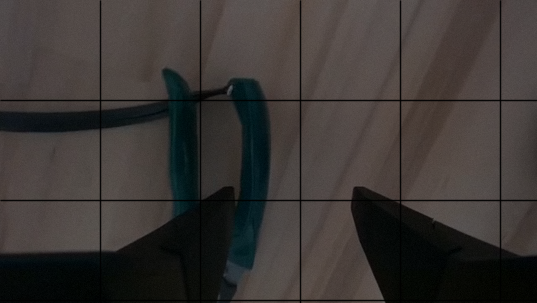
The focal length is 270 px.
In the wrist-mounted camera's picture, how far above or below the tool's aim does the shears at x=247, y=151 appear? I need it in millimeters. Up: 13 mm
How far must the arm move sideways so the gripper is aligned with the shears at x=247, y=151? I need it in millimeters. Left: 21 mm
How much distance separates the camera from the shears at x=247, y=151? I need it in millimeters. About 127 mm
